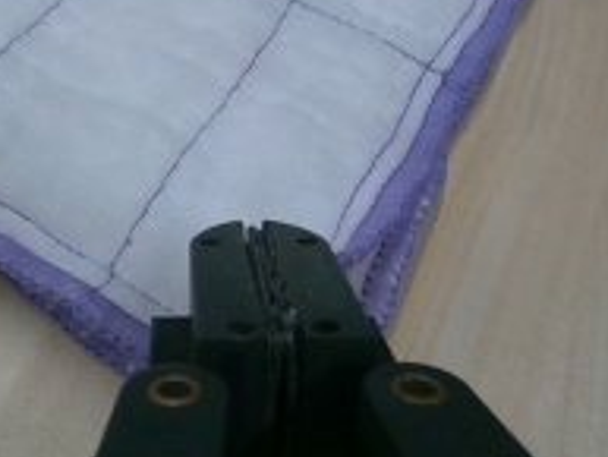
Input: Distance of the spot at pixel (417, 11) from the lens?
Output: It's 0.181 metres away.
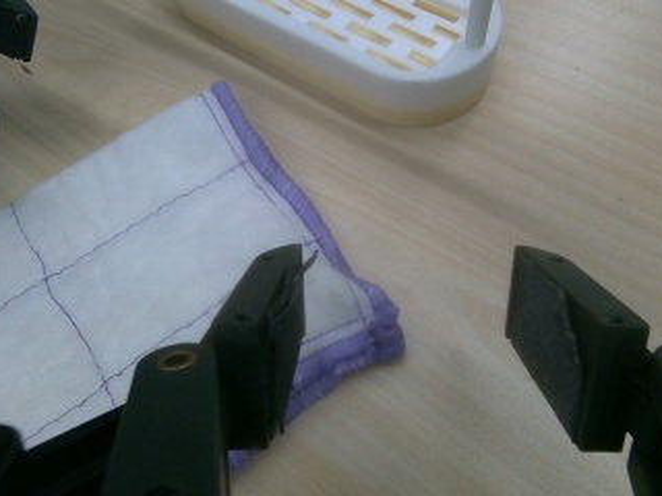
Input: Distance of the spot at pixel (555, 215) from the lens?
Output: It's 0.158 metres away.
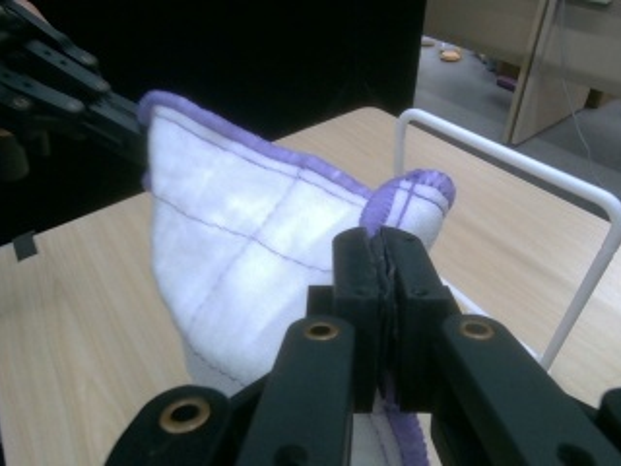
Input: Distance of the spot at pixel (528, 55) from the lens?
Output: It's 1.517 metres away.
